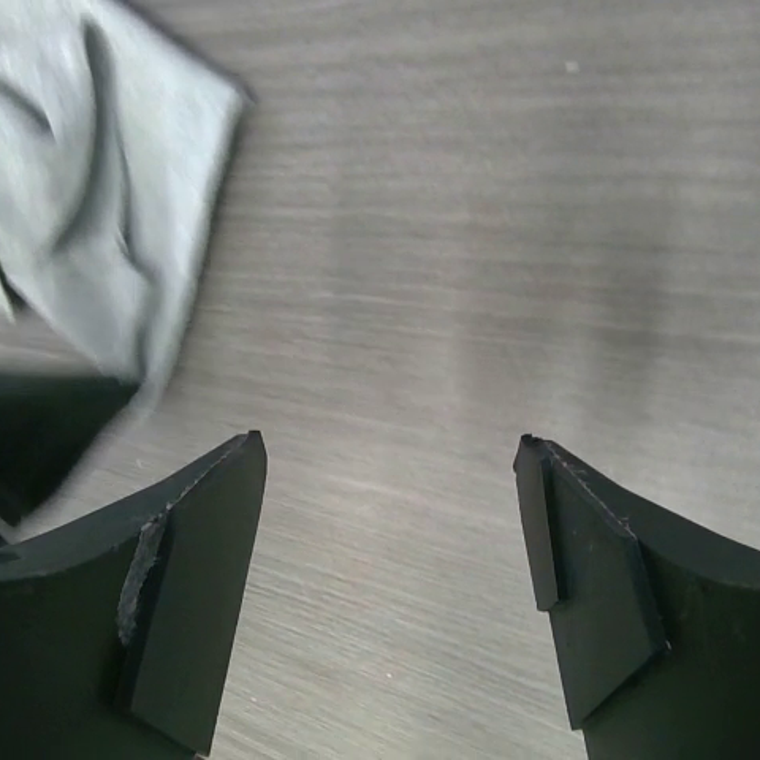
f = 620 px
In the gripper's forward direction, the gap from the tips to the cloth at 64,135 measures 228mm.
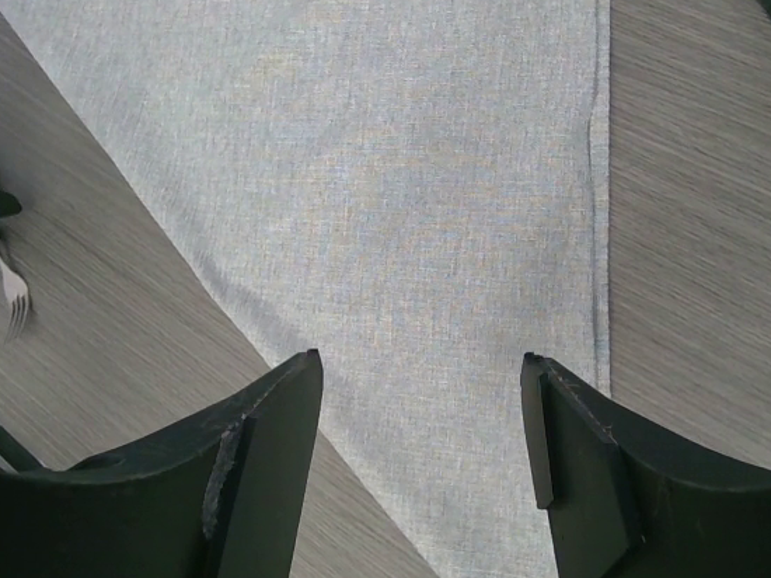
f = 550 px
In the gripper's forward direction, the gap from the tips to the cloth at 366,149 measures 207mm.
